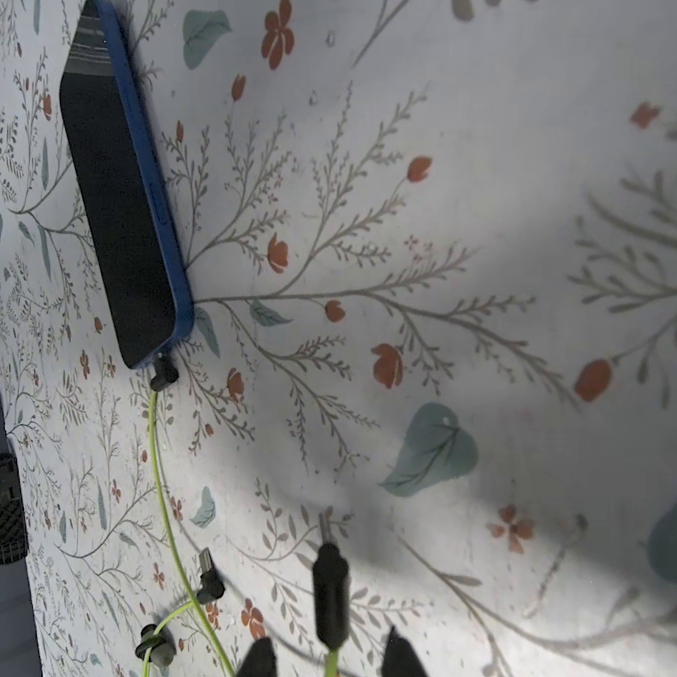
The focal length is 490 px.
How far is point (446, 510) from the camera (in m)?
0.13
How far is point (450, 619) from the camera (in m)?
0.13
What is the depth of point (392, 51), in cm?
12.0
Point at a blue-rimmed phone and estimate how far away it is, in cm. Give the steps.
Pixel: (98, 95)
Edges: (81, 20), (163, 353)
Size in the image = sqrt((163 - 81)**2 + (353 - 20)**2) = 343 px
Physical size ~ 14.8 cm
Distance = focal length * physical size / size in the image = 490 * 14.8 / 343 = 21.1 cm
